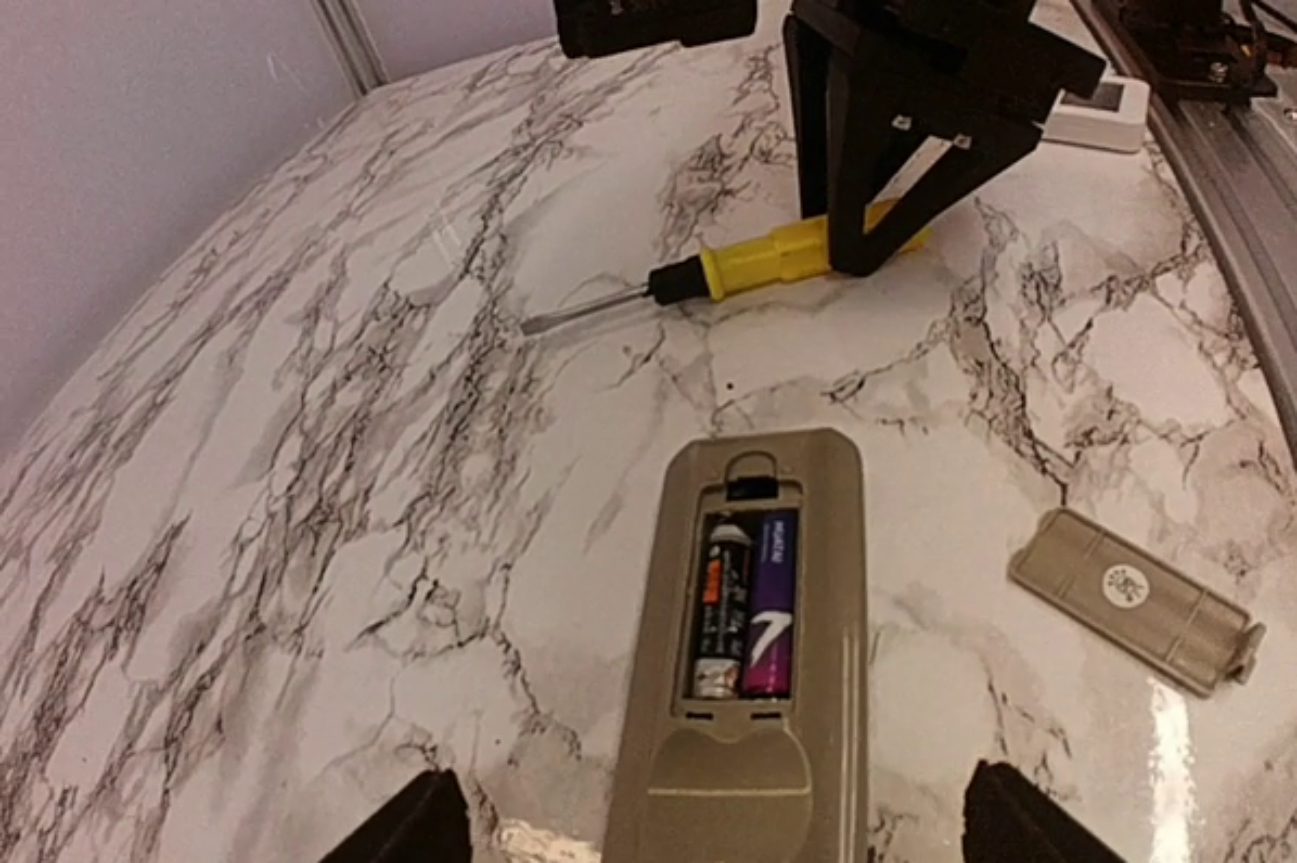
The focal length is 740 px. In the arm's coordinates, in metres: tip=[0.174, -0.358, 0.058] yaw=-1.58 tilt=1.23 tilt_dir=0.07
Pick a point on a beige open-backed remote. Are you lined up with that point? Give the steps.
Beige open-backed remote: at (736, 809)
Spot straight below the gripper: (748, 850)
Gap right in the picture ≈ -0.001 m
Gap up in the picture ≈ 0.007 m
Picture right, in the arm's axes = (cos(yaw), sin(yaw)) = (cos(-1.58), sin(-1.58)) = (-0.009, -1.000)
Picture up, in the arm's axes = (-sin(yaw), cos(yaw)) = (1.000, -0.009)
Move = gap right · picture right + gap up · picture up = -0.001 · (-0.009, -1.000) + 0.007 · (1.000, -0.009) = (0.007, 0.001) m
Goal = tip + move = (0.174, -0.358) + (0.007, 0.001) = (0.181, -0.357) m
Distance to move = √(0.007² + 0.001²) = 0.007 m
Lined up (within 0.02 m)? 0.007 < 0.02, so yes
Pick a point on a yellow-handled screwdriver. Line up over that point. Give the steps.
Yellow-handled screwdriver: at (758, 259)
Spot straight below the gripper: (748, 850)
Gap right in the picture ≈ 0.010 m
Gap up in the picture ≈ 0.186 m
Picture right, in the arm's axes = (cos(yaw), sin(yaw)) = (cos(-1.58), sin(-1.58)) = (-0.009, -1.000)
Picture up, in the arm's axes = (-sin(yaw), cos(yaw)) = (1.000, -0.009)
Move = gap right · picture right + gap up · picture up = 0.010 · (-0.009, -1.000) + 0.186 · (1.000, -0.009) = (0.186, -0.012) m
Goal = tip + move = (0.174, -0.358) + (0.186, -0.012) = (0.360, -0.370) m
Distance to move = √(0.186² + (-0.012)²) = 0.186 m
Lined up before the move (within 0.02 m)? 0.186 ≥ 0.02, so no
